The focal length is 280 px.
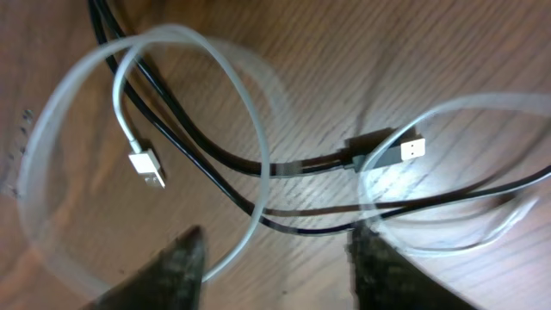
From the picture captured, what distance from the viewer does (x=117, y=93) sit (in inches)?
6.07

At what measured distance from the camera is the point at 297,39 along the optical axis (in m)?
0.138

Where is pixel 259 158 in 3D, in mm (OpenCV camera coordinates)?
(-8, 3, 169)

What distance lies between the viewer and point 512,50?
135 mm

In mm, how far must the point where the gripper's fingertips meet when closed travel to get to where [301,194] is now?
87

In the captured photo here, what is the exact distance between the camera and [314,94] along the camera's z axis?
15.0 cm

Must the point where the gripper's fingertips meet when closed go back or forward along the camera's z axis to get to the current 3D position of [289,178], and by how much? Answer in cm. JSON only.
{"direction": "forward", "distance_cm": 7.9}

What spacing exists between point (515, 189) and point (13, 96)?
301mm

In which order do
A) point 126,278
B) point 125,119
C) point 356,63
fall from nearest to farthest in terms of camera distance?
point 356,63 < point 125,119 < point 126,278

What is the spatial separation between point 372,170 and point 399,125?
3.1 centimetres

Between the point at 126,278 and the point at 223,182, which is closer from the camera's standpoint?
the point at 223,182

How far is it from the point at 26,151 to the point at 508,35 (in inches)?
10.90

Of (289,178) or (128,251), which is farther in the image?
(128,251)

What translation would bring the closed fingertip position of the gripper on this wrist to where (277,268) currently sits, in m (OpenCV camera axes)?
(0.004, 0.052, 0.116)

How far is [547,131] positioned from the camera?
15.3cm

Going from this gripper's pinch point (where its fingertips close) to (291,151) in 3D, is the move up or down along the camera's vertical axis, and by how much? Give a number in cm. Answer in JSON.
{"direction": "up", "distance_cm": 3.6}

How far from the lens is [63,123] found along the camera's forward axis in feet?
0.540

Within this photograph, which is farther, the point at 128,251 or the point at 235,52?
the point at 128,251

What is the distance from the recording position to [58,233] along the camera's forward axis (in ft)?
0.675

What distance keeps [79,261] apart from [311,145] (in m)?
0.204

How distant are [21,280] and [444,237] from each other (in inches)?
13.15

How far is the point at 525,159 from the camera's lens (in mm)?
161

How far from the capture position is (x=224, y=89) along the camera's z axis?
151 mm

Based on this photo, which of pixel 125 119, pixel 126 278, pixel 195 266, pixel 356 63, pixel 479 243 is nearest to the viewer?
pixel 195 266

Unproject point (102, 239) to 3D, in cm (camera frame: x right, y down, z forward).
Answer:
(-12.7, 6.4, 20.6)

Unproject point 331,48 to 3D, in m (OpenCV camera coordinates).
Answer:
(0.029, -0.052, 0.139)
